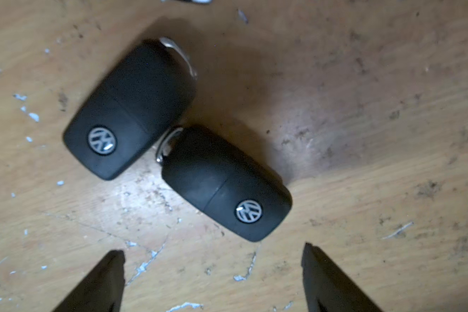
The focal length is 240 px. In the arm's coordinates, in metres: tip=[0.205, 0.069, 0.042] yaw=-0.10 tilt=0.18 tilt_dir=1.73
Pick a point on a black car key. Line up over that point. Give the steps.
Black car key: pixel (143, 96)
Spot straight below the gripper: (212, 202)
Error right in the image: about -0.029 m
Error up in the image: about 0.058 m
Image right, in the arm's axes = (cos(yaw), sin(yaw)) = (cos(-0.10), sin(-0.10)) = (0.995, -0.100)
Image up, in the arm's axes = (-sin(yaw), cos(yaw)) = (0.100, 0.995)
Move = error right * image right + error up * image up = -0.029 * (0.995, -0.100) + 0.058 * (0.100, 0.995) = (-0.023, 0.061) m
Goal = tip + move = (0.205, 0.069) + (-0.023, 0.061) = (0.182, 0.130) m
Length of the move = sqrt((-0.023)^2 + 0.061^2) = 0.065 m
Lined up before the move (within 0.02 m)? 0.065 >= 0.02, so no
